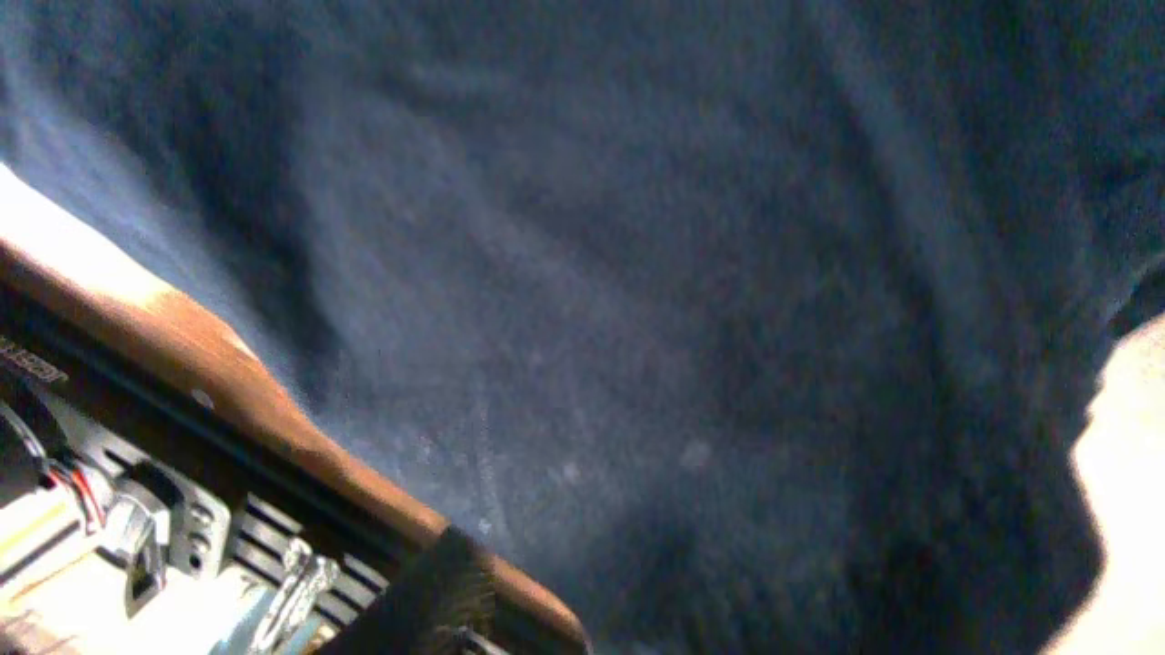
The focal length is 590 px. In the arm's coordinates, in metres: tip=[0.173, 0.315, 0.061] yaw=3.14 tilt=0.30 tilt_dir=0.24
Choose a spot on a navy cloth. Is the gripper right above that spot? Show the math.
Navy cloth: pixel (678, 264)
Where the gripper would land: (652, 346)
Gap right in the image ≈ 0.004 m
Gap up in the image ≈ 0.021 m
Image right, in the arm's axes = (cos(yaw), sin(yaw)) = (cos(3.14), sin(3.14)) = (-1.000, 0.002)
Image up, in the arm's axes = (-sin(yaw), cos(yaw)) = (-0.002, -1.000)
Move = gap right × image right + gap up × image up = 0.004 × (-1.000, 0.002) + 0.021 × (-0.002, -1.000) = (-0.004, -0.021) m
Goal = tip + move = (0.173, 0.315) + (-0.004, -0.021) = (0.169, 0.294) m
Distance to move = √((-0.004)² + (-0.021)²) = 0.021 m
Lined up (within 0.02 m)? 0.021 ≥ 0.02, so no
